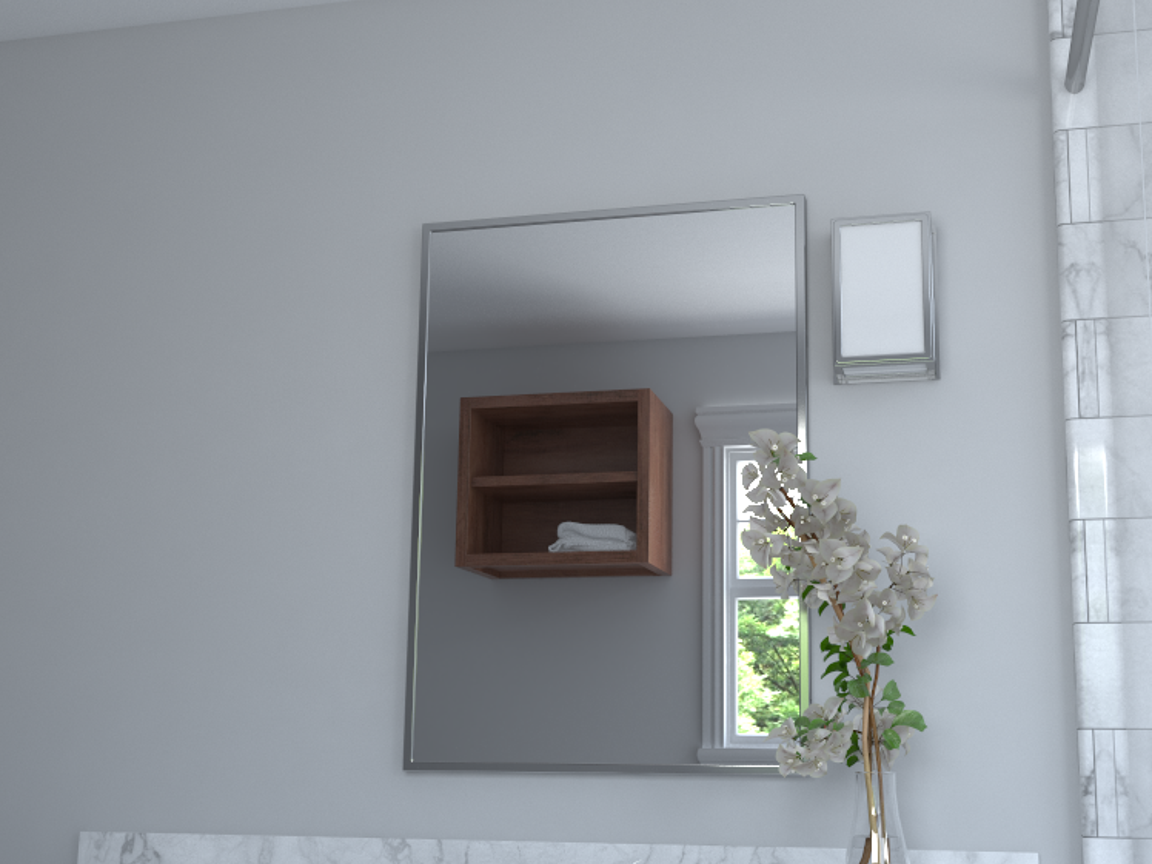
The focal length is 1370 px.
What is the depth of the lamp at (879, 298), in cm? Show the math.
Opposite edges: (883, 215), (889, 381)
Physical span ≈ 27.5 cm
Span in the image = sqrt((889 - 883)^2 + (381 - 215)^2) = 166 px
Depth = focal length * physical span / span in the image = 1370 * 27.5 / 166 = 227.0 cm
